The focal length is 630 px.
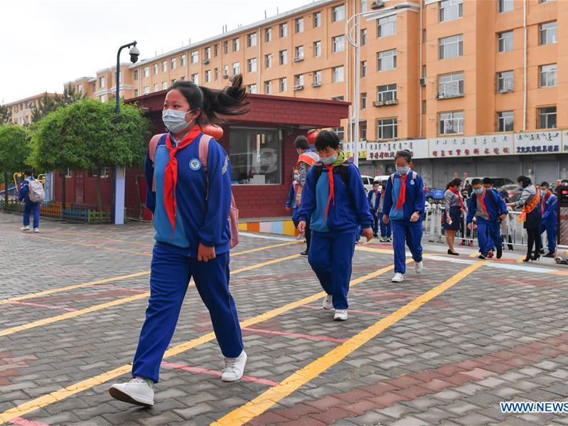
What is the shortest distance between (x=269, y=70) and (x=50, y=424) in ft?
184

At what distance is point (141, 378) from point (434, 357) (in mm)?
2413

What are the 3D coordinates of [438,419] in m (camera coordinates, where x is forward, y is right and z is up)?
(3.67, 0.91, -1.22)

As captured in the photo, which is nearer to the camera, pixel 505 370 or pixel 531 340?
pixel 505 370

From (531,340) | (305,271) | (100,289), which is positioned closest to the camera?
(531,340)

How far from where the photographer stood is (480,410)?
3826mm

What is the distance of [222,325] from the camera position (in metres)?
4.27

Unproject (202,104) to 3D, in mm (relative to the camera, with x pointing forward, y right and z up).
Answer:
(4262, -555, 734)

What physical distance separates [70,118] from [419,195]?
15309 mm

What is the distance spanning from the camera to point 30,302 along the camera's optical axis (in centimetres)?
738

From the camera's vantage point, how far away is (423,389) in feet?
13.9

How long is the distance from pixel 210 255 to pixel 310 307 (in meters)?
3.27

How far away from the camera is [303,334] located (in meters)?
5.78

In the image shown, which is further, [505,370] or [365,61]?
[365,61]

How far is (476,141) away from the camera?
130ft

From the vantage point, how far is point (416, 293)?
7915 millimetres

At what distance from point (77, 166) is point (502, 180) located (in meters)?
25.1

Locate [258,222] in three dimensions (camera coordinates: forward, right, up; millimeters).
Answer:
(20810, -849, -307)

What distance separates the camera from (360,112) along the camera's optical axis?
48.5 m

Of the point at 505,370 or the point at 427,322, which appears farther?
the point at 427,322

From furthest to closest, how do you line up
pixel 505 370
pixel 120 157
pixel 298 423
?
1. pixel 120 157
2. pixel 505 370
3. pixel 298 423

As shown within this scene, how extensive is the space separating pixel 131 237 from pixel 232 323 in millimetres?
12704

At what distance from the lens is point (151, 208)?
442cm
